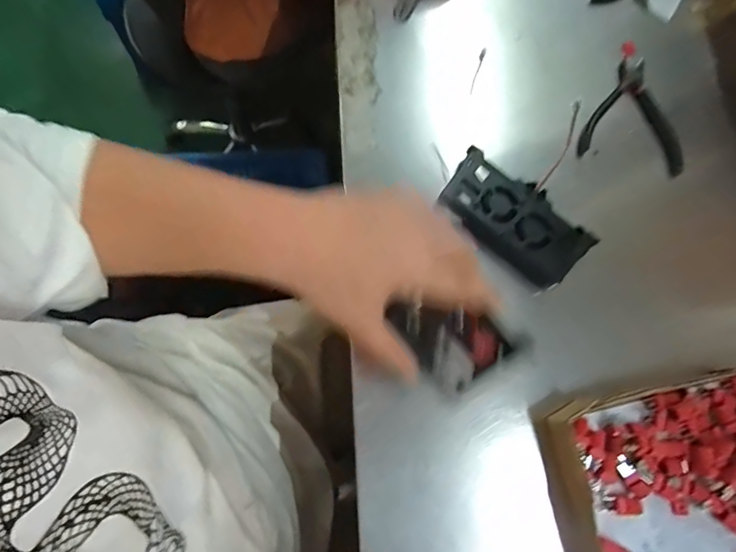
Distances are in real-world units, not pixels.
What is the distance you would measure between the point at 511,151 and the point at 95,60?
1559 mm

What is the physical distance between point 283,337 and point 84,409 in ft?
0.963

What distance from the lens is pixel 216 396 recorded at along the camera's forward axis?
0.423m

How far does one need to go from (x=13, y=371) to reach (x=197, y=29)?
2.141 ft

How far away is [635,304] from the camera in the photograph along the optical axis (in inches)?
29.75

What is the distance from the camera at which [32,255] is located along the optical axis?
9.98 inches

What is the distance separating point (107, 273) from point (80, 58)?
1.582m

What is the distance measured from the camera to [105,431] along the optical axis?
0.239 metres

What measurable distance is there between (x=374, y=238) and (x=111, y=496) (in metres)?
0.200

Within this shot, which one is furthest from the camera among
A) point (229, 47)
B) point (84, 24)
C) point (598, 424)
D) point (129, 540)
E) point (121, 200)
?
point (84, 24)

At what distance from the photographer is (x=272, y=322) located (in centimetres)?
53.0

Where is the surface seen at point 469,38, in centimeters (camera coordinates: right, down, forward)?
(11.6, -27.1, 49.7)

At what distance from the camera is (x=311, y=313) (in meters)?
0.531

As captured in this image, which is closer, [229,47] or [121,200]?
[121,200]

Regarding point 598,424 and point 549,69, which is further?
point 549,69

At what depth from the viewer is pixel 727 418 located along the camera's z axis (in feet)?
1.256

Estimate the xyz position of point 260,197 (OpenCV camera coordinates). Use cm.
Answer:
(-7.3, -5.3, 29.6)

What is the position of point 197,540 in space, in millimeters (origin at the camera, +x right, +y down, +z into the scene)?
(-114, 177, 291)

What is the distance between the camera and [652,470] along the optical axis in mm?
367

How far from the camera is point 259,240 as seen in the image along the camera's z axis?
12.08 inches

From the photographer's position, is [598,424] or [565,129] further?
[565,129]

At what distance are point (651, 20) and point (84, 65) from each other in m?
1.682

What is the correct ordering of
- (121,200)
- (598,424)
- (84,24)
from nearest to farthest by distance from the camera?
(121,200)
(598,424)
(84,24)
